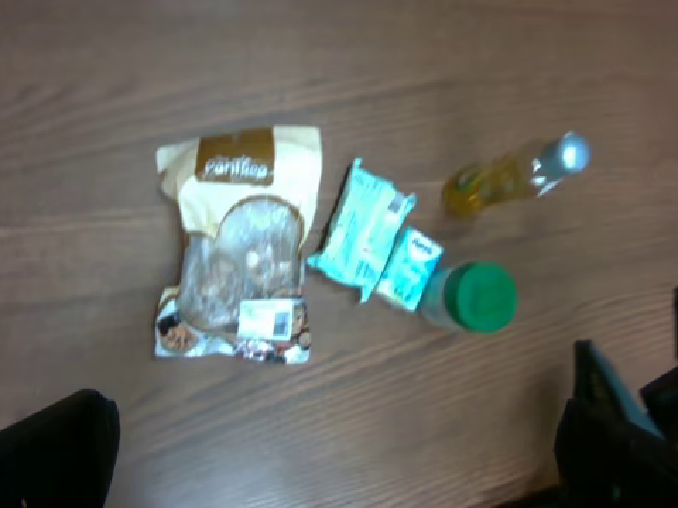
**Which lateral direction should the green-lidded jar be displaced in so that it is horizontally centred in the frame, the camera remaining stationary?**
Left.

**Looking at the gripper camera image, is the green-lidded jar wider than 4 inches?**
No.

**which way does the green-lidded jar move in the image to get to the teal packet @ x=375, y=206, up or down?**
Up.

